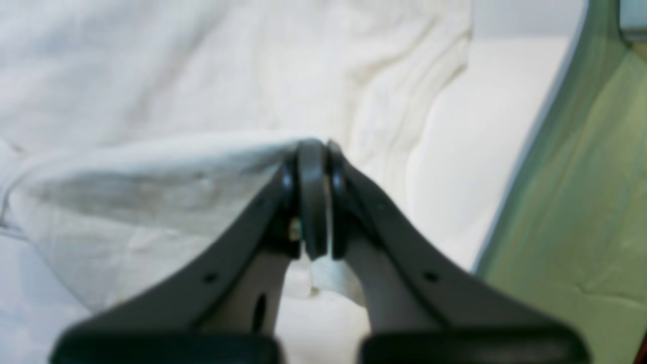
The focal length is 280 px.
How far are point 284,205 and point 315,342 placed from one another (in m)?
0.187

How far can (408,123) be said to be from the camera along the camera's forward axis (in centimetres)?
21.4

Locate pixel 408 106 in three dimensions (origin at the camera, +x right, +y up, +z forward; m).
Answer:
(0.064, 0.058, 0.212)

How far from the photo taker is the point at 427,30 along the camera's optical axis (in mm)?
204

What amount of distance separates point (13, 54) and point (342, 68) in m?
0.190

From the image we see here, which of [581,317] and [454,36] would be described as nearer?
[454,36]

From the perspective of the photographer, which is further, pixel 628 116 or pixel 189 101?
pixel 628 116

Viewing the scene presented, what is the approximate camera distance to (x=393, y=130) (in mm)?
208

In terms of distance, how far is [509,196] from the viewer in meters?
0.252

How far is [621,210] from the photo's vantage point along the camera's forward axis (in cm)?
29.3

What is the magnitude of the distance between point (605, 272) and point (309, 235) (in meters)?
0.389

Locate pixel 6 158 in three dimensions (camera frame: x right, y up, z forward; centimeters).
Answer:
(-17.6, 1.3, 15.0)

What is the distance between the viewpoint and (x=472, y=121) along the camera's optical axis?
0.229 meters

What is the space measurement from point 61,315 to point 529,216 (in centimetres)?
38.2

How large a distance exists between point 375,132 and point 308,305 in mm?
146

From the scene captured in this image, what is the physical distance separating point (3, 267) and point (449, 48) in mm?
338

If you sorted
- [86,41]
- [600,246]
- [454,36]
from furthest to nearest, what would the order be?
[600,246]
[454,36]
[86,41]

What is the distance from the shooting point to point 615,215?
0.291 metres

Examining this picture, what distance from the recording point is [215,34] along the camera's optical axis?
0.171 m

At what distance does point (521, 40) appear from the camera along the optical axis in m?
0.227

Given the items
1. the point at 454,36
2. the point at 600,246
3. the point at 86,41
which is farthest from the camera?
the point at 600,246

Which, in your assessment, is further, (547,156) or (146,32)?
(547,156)

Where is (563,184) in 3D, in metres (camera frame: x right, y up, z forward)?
(0.231, -0.002, 0.265)
